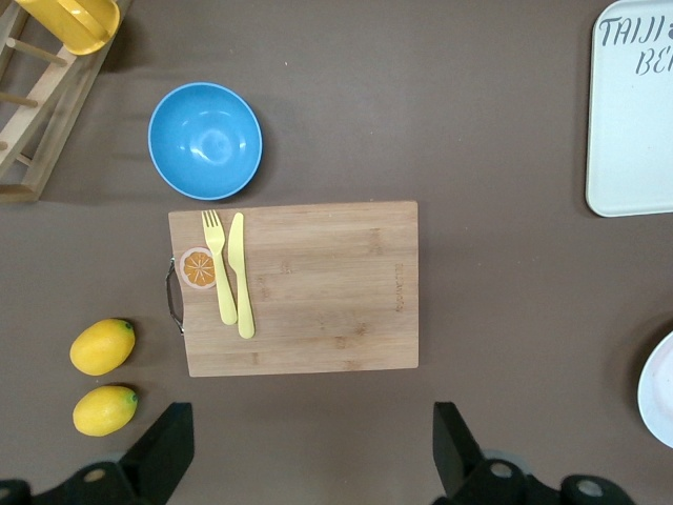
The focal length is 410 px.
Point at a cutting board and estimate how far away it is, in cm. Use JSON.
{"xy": [302, 287], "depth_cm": 55.5}
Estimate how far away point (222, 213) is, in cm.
53.3
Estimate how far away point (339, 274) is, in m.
0.55
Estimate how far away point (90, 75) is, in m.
0.50
